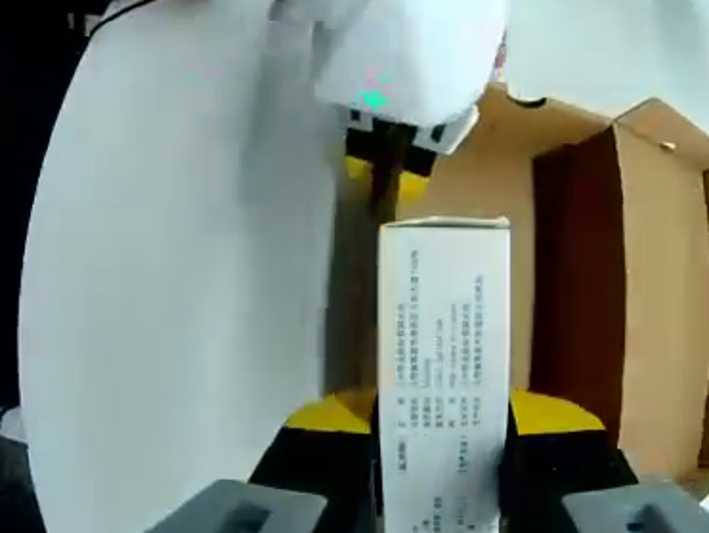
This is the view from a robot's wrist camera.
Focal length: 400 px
<question>what is distance of the box at (x=644, y=279) to the camera
Reply in plain English.</question>
<answer>Looking through the camera, the box at (x=644, y=279) is about 8.9 inches away.</answer>
<question>Tell me how far into the scene the white soft pack at (x=446, y=377) sits, measured from the camera. Reply in plain English.</question>
<answer>The depth of the white soft pack at (x=446, y=377) is 3.4 inches.</answer>
<question>Taking depth into account, what's the distance between the white soft pack at (x=446, y=377) and the box at (x=644, y=279)? Reply in plain English.</question>
<answer>In the real scene, the white soft pack at (x=446, y=377) and the box at (x=644, y=279) are separated by 8.9 inches, point to point.</answer>
